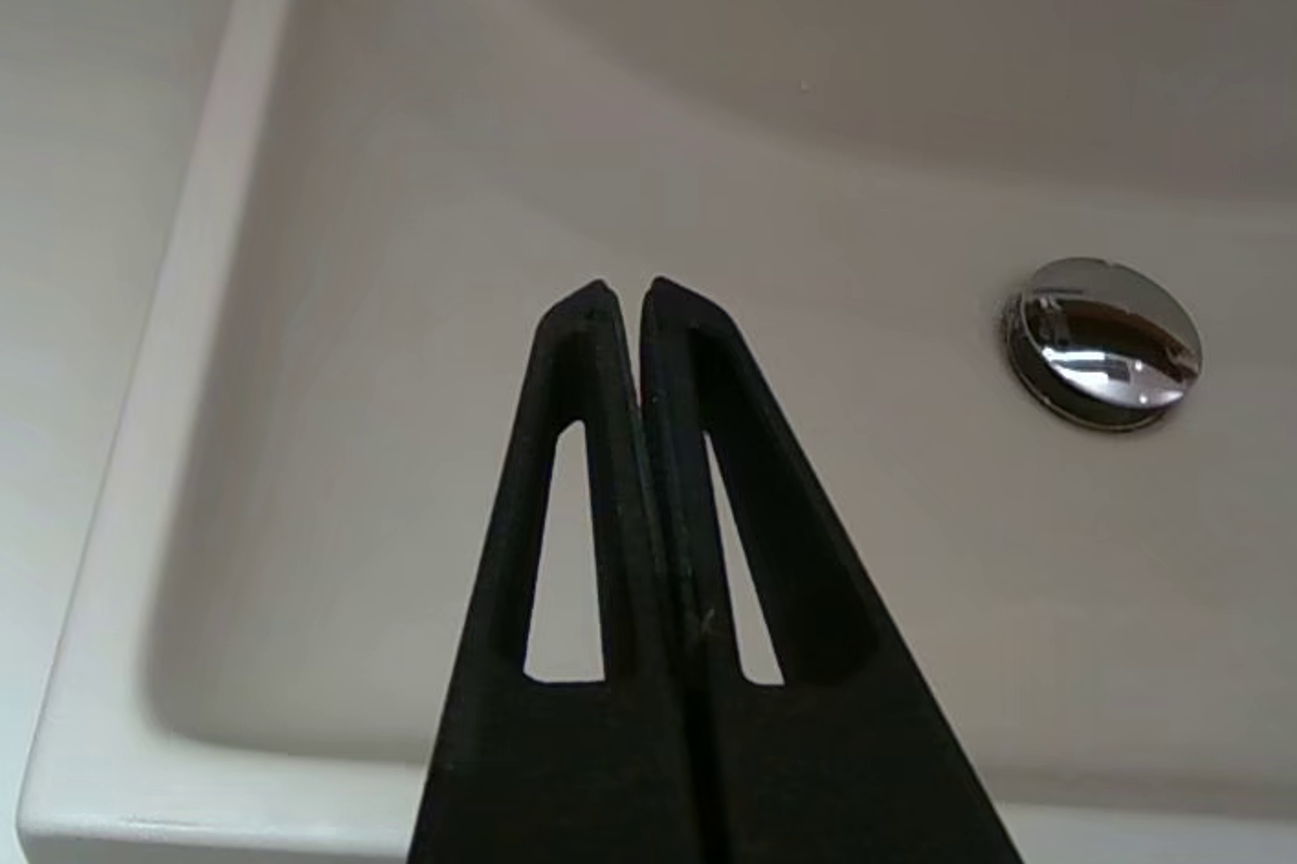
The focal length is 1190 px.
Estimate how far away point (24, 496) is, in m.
0.315
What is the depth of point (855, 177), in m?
0.470
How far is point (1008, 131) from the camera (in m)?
0.464
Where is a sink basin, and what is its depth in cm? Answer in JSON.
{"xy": [877, 32], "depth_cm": 44.1}
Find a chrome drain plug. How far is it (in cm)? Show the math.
Pixel: (1097, 325)
Edges: (1032, 275), (1168, 411)
Span in pixels = √((1168 − 1032)² + (411 − 275)²) = 192 px
Physical span ≈ 6.8 cm
Depth = focal length × physical span / span in pixels = 1190 × 6.8 / 192 = 42.1 cm
